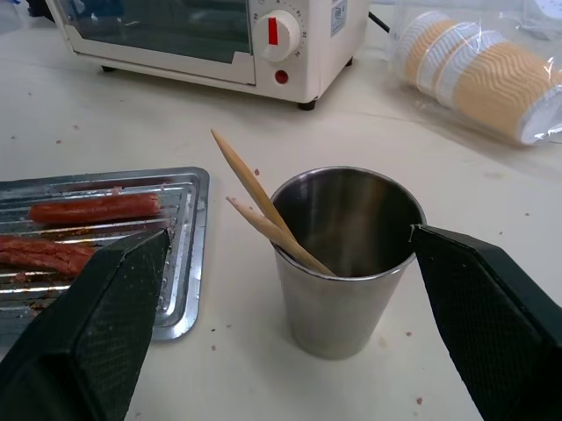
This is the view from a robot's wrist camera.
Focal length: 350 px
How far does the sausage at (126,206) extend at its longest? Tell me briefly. Around 92 mm long.
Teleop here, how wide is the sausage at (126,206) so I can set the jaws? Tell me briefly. It measures about 16 mm.
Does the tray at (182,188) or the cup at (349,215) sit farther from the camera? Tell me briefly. That would be the tray.
